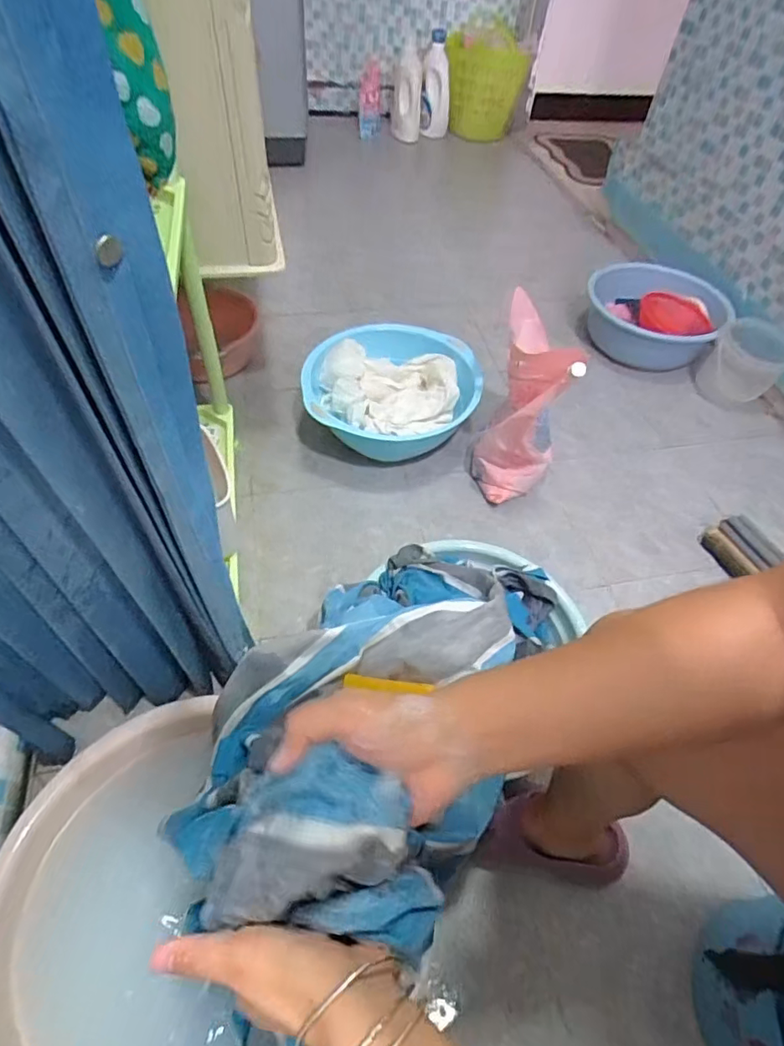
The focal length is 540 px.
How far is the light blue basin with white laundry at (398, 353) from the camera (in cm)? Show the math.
Edge pixels: (300, 393), (482, 393)
True size ~ 37.6 cm
Size in the image = 482 - 300 = 182 px
Depth = focal length * true size / size in the image = 540 * 37.6 / 182 = 111.6 cm
